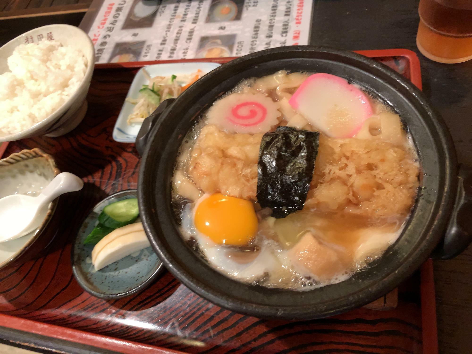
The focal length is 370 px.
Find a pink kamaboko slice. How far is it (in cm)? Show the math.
Pixel: (332, 104)
Endpoints: (297, 89), (366, 119)
Apparent size = sqrt((366 - 297)^2 + (119 - 89)^2) = 75 px
Real size: about 5.0 cm
Distance from the camera = focal length * real size / apparent size = 370 * 5.0 / 75 = 24.7 cm
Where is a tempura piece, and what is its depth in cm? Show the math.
Pixel: (364, 178)
Endpoints: (314, 173), (417, 183)
Apparent size = sqrt((417 - 314)^2 + (183 - 173)^2) = 103 px
Real size: about 6.0 cm
Distance from the camera = focal length * real size / apparent size = 370 * 6.0 / 103 = 21.6 cm
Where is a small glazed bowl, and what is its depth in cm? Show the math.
Pixel: (118, 270)
Endpoints: (88, 213), (129, 295)
Apparent size = sqrt((129 - 88)^2 + (295 - 213)^2) = 92 px
Real size: about 7.0 cm
Distance from the camera = focal length * real size / apparent size = 370 * 7.0 / 92 = 28.2 cm
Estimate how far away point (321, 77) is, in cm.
25.7
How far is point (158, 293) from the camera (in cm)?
27.5
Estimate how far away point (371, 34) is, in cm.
38.5
